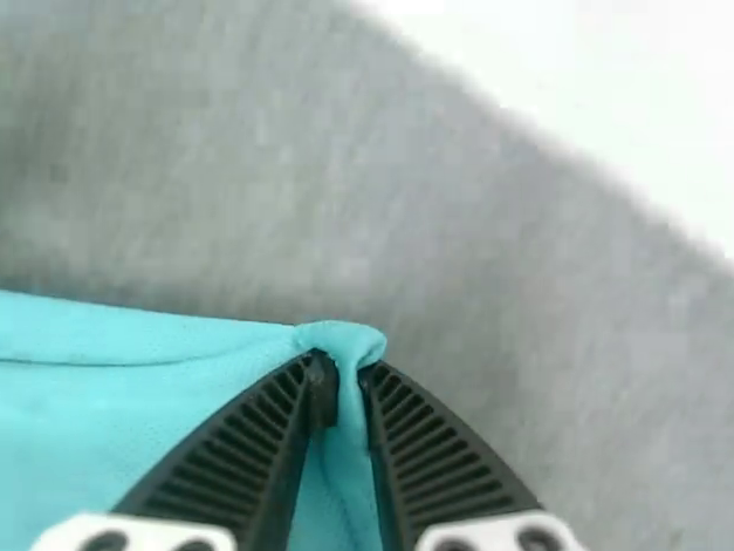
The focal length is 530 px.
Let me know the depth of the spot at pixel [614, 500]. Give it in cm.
23.6 cm.

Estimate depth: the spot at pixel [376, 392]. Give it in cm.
11.7 cm.

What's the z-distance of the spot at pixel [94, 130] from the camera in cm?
20.4 cm.

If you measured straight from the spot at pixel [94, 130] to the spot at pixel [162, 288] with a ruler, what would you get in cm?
6.6 cm.

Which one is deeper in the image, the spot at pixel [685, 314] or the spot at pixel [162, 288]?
The spot at pixel [685, 314].

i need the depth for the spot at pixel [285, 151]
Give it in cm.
22.7 cm.

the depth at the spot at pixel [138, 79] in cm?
21.4 cm.

